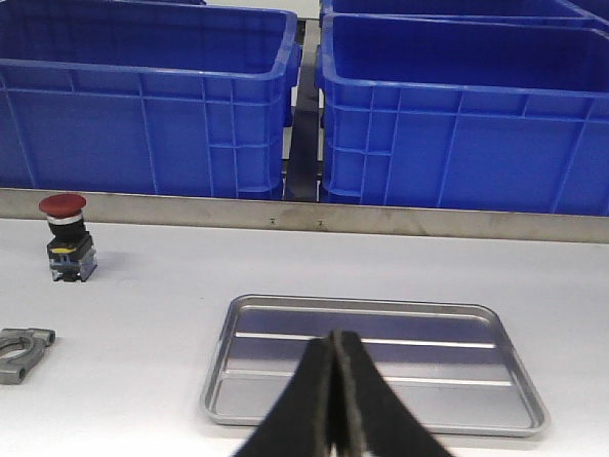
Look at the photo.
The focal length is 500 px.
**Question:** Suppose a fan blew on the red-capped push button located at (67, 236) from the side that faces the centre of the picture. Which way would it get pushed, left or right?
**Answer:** left

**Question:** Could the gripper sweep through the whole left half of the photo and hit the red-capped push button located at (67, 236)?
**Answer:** yes

